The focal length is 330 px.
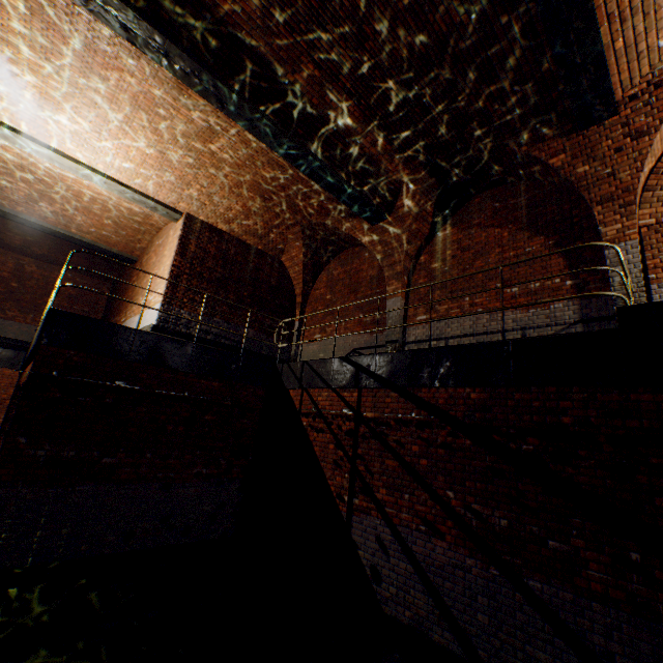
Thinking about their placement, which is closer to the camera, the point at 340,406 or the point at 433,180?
the point at 340,406

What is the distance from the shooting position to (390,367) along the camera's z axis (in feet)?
21.0

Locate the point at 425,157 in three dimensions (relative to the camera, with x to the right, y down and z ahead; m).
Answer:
(2.19, -4.06, 7.75)

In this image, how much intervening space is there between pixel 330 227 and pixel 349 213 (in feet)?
3.73

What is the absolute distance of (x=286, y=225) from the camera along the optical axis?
1106cm

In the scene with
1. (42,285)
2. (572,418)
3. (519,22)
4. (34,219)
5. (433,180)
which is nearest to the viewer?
(572,418)

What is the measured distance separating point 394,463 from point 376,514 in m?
0.93

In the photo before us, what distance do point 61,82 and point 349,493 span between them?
1031 cm

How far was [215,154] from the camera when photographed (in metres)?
8.42

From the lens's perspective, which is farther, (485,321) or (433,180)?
(433,180)

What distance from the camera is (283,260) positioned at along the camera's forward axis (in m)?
12.8

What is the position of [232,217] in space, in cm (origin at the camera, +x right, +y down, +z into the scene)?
(-320, -370, 1071)

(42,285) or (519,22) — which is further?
(42,285)

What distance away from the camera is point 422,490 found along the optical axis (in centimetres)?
535

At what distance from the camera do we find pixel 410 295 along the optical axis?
31.0 feet

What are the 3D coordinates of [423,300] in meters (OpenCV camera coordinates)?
(2.51, -0.84, 9.09)

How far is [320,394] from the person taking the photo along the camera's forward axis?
7703mm

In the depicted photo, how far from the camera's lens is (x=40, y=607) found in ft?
16.7

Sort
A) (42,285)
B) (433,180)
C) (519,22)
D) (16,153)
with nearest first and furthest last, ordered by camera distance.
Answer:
(519,22)
(433,180)
(16,153)
(42,285)

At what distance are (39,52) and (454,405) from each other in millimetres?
10143

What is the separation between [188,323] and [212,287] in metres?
1.47

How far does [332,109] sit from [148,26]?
330 cm

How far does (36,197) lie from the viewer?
11.0 m
